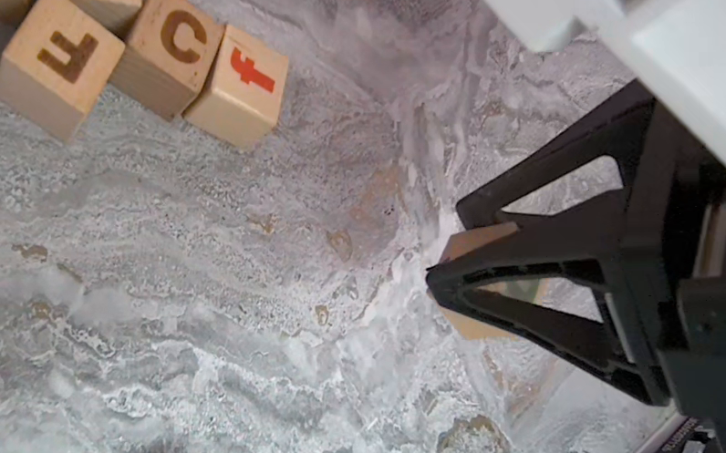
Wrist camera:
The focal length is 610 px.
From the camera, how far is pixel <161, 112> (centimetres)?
about 24.4 centimetres

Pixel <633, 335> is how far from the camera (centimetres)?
about 18.0 centimetres

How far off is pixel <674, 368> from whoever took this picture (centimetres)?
about 16.5 centimetres

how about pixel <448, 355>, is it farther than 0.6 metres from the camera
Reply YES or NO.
NO

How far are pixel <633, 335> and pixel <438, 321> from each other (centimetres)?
about 14.9 centimetres

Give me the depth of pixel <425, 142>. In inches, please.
about 13.5 inches

